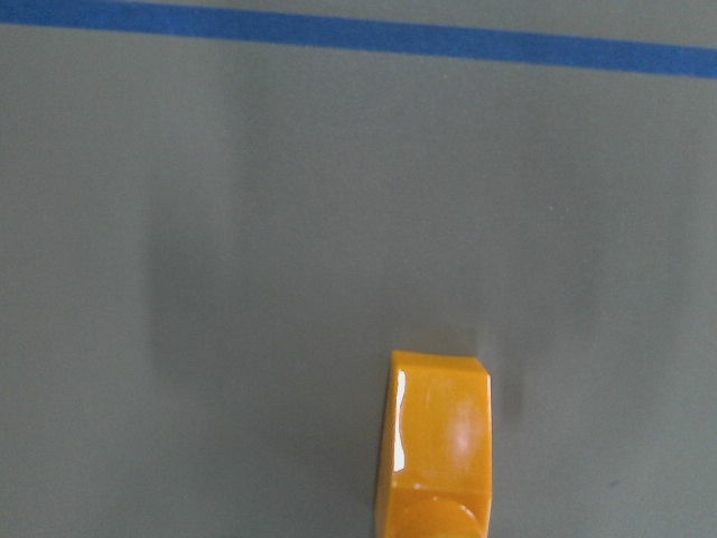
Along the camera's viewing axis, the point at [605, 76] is 177 mm out.
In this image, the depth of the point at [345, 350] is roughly 187 mm.
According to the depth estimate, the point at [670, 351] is 188 mm from the camera.
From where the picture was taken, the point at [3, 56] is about 174 mm away.
